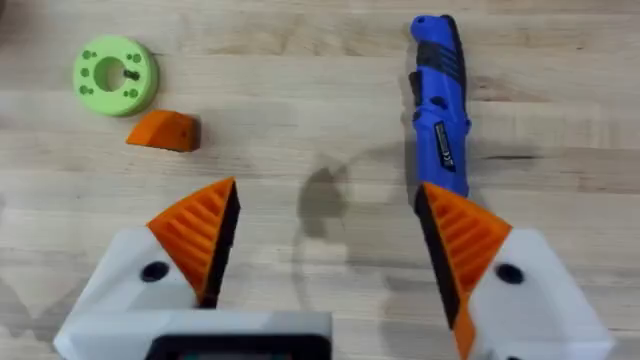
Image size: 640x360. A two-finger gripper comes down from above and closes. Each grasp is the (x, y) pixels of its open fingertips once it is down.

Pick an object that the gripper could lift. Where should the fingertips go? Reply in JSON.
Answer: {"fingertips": [[145, 100], [167, 163]]}

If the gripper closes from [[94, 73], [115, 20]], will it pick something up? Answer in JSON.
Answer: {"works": false, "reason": "finger_hits_object"}

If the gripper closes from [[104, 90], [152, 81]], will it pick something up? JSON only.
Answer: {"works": false, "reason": "too_narrow"}

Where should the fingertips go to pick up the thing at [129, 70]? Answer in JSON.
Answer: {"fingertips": [[102, 122], [119, 80]]}

